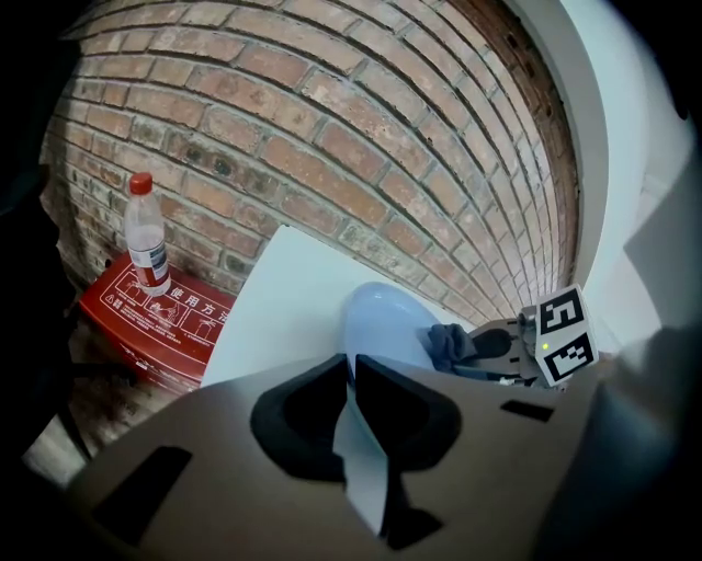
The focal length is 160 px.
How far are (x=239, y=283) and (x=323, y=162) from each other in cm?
30.5

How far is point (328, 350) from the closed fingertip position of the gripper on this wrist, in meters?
0.055

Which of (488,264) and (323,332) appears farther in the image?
(488,264)

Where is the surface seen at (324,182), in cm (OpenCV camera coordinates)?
(-4.2, -15.3, 24.3)

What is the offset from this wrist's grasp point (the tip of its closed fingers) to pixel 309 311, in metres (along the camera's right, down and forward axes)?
(-0.051, -0.017, 0.062)

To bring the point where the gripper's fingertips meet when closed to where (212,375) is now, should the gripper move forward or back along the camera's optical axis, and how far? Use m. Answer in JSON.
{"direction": "back", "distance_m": 0.031}

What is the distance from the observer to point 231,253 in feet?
0.957

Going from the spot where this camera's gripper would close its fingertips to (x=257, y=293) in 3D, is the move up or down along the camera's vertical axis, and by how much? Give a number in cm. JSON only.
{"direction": "up", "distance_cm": 3.8}

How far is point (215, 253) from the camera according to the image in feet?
0.933

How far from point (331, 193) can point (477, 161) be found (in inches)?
11.49

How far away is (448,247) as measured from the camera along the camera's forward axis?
1.151 feet

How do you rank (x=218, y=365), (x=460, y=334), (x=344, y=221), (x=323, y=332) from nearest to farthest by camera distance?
1. (x=218, y=365)
2. (x=323, y=332)
3. (x=460, y=334)
4. (x=344, y=221)

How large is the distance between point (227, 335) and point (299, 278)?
0.357 feet

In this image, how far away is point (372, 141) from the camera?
0.213 metres

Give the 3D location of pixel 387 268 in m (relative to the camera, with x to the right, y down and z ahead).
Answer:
(0.084, -0.019, 0.366)

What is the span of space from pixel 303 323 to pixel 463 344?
0.651 ft

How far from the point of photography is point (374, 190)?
260 mm

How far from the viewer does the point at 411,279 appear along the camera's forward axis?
0.397 metres

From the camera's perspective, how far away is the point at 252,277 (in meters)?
0.154

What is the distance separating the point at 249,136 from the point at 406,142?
0.244 metres

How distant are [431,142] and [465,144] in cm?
7.4

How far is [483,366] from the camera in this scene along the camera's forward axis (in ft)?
0.537

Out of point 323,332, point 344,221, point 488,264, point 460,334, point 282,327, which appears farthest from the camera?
point 488,264

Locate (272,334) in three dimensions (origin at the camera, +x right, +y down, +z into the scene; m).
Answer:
(-0.066, 0.049, 0.129)

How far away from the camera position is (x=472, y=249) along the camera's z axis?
36.4cm

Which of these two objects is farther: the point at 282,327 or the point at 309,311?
the point at 309,311

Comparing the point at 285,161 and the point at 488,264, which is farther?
the point at 488,264
